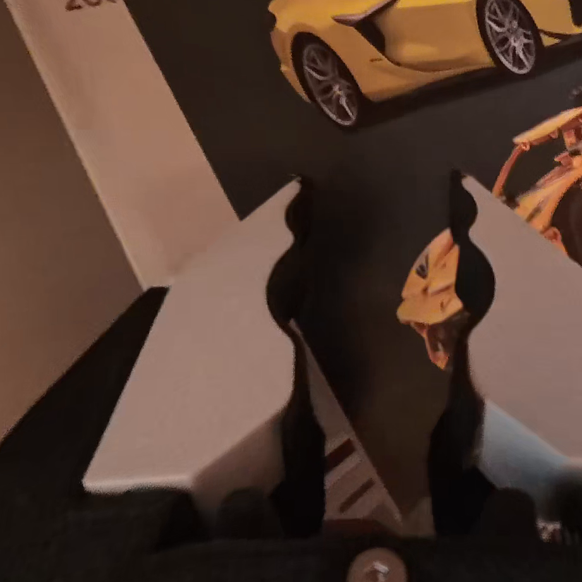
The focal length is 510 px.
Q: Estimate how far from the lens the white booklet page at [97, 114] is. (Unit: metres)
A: 0.143 m.
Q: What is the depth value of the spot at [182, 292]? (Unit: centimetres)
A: 9.8 cm.
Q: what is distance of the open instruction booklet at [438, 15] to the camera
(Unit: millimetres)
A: 167 mm.
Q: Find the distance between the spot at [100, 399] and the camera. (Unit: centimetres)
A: 8.1 cm.
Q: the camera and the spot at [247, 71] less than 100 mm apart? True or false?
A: False.
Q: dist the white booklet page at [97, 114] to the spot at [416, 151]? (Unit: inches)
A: 3.8 in.
